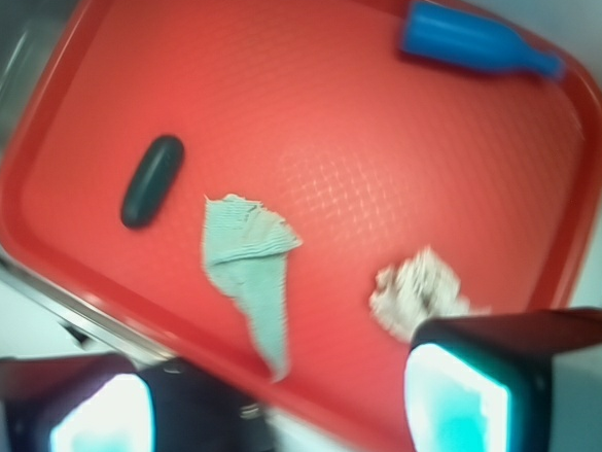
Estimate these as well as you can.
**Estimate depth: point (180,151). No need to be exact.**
around 252mm

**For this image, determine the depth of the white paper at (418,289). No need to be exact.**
around 242mm

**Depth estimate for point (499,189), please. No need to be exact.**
around 256mm

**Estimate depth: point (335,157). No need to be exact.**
around 259mm

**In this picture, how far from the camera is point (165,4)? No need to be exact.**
around 273mm

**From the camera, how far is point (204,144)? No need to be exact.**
around 262mm

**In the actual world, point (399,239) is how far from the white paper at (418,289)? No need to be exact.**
around 38mm

